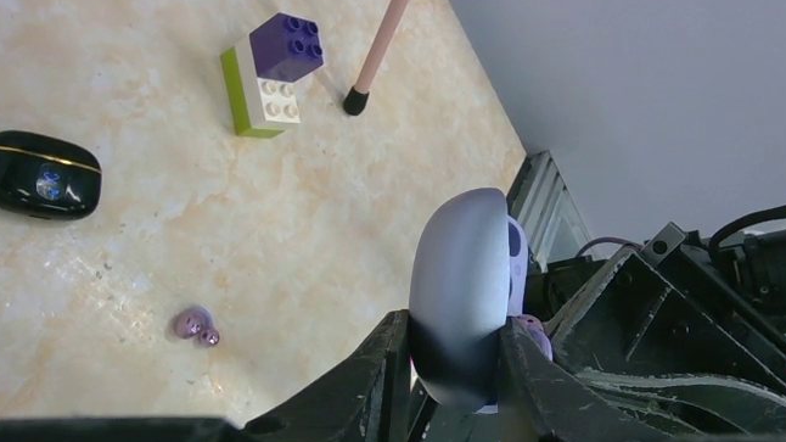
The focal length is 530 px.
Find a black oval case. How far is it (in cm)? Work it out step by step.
Pixel: (38, 174)
Endpoints: (30, 216), (48, 136)
Span in the image = √((48 − 30)² + (216 − 136)²) = 82 px
Real span ≈ 4.4 cm
Distance from the camera = focal length × real span / span in the image = 530 × 4.4 / 82 = 28.4 cm
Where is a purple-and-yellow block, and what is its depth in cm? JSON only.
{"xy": [274, 73], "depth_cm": 38.4}
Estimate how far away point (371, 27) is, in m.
0.56
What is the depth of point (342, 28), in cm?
52.2
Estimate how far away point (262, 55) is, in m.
0.38
